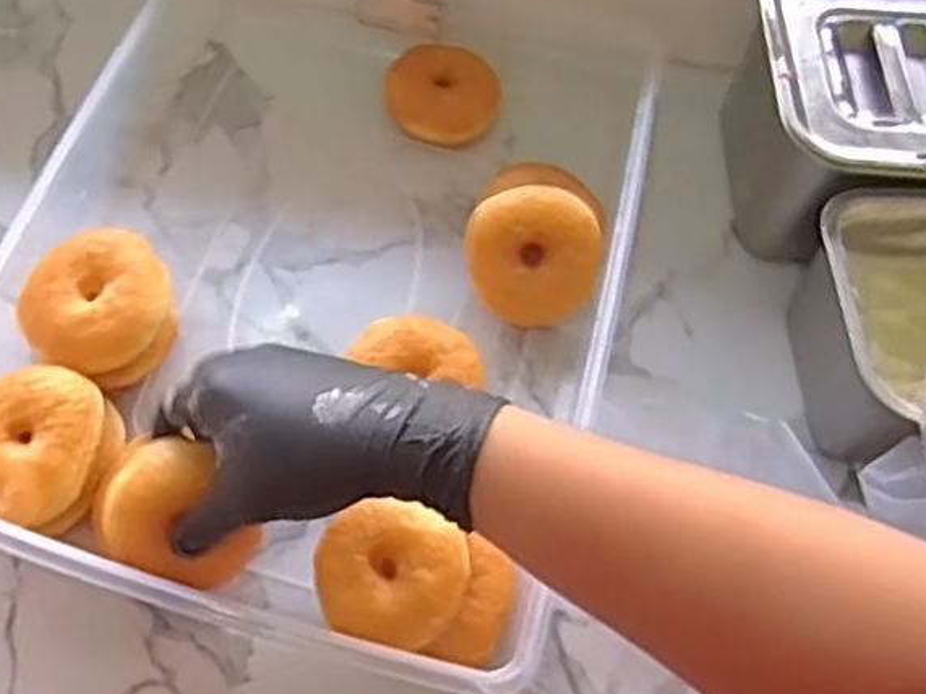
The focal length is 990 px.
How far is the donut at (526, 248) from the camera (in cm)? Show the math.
Edge pixels: (534, 184), (534, 329)
Real span ≈ 7.7 cm
Apparent span = 329 − 184 = 145 px
Distance = focal length × real span ÷ apparent span = 990 × 7.7 ÷ 145 = 52.6 cm
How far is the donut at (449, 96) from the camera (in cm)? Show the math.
Edge pixels: (383, 95), (502, 95)
Real span ≈ 7.1 cm
Apparent span = 502 − 383 = 119 px
Distance = focal length × real span ÷ apparent span = 990 × 7.1 ÷ 119 = 59.1 cm
